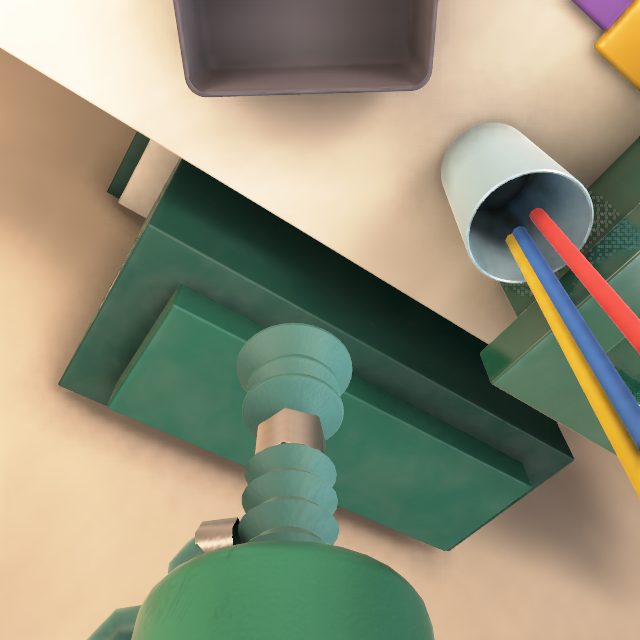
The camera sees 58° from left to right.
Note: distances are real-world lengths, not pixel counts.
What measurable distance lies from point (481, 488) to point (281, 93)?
0.386 metres

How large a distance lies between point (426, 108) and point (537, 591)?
0.618 metres

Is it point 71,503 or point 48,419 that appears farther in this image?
point 48,419

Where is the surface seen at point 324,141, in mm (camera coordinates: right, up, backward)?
(3, 117, -376)

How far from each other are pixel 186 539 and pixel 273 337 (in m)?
0.413

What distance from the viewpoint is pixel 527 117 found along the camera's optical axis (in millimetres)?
369

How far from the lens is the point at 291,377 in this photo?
0.353 ft

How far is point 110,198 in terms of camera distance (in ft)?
2.518

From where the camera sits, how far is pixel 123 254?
0.698 m

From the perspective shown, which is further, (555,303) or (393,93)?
(393,93)

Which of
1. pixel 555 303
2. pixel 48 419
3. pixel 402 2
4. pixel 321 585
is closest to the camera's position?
pixel 321 585

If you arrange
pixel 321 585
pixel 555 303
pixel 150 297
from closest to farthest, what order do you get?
1. pixel 321 585
2. pixel 555 303
3. pixel 150 297

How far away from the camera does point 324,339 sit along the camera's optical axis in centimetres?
11.8

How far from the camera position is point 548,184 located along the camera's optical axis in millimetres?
355

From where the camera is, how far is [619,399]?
0.679ft

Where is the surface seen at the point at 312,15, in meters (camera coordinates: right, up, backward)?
(-0.004, 0.176, -0.331)

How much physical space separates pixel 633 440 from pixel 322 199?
0.856 ft

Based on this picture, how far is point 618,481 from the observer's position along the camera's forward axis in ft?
3.669

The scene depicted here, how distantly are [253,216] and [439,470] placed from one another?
27.7cm

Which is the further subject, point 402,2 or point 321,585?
point 402,2

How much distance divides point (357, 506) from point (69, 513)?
0.810 ft

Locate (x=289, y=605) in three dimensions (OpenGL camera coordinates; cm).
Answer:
(-0.3, -3.1, -6.2)

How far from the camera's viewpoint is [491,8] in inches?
13.11
